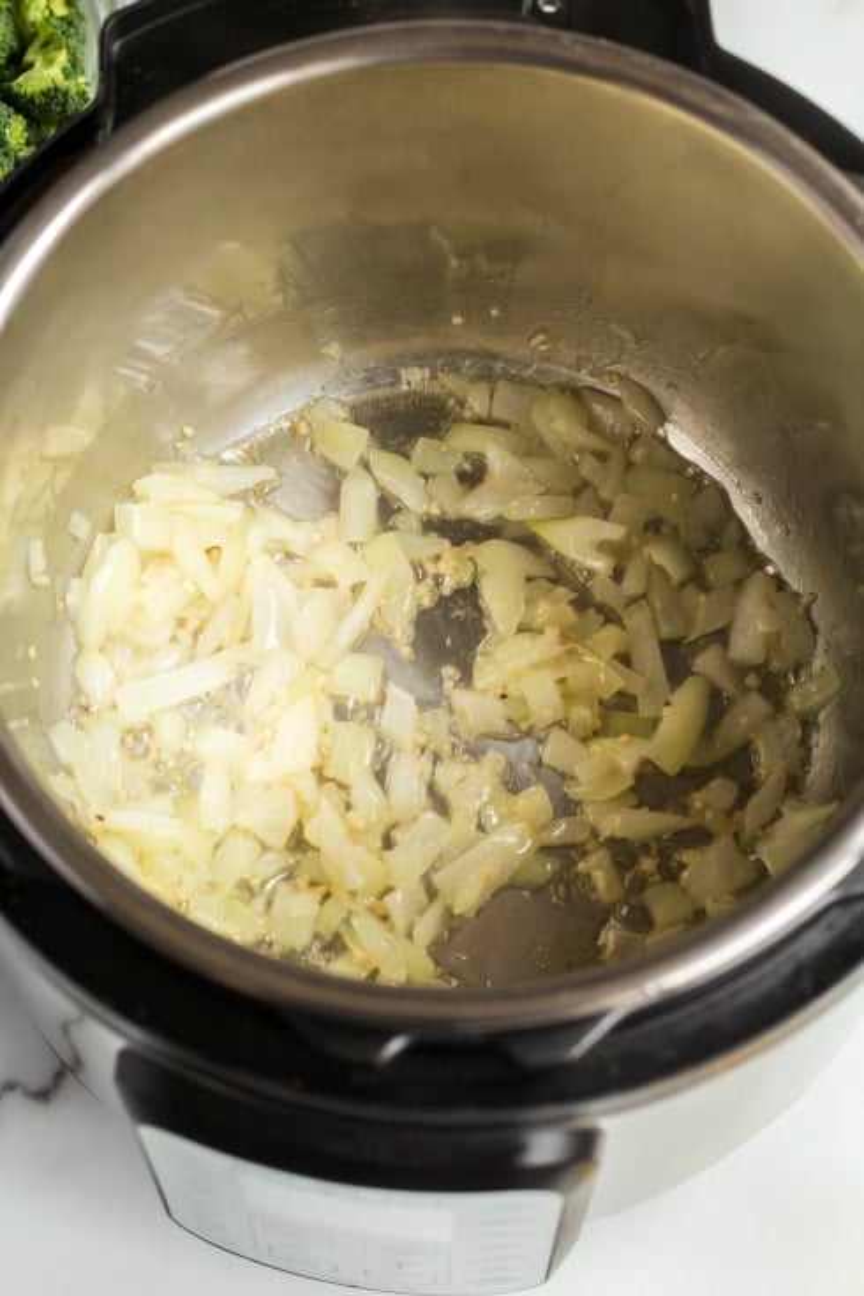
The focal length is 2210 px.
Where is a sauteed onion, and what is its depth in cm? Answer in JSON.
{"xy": [395, 783], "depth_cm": 56.1}
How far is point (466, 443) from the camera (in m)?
0.611
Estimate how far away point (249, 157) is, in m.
0.541
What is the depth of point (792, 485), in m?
0.589
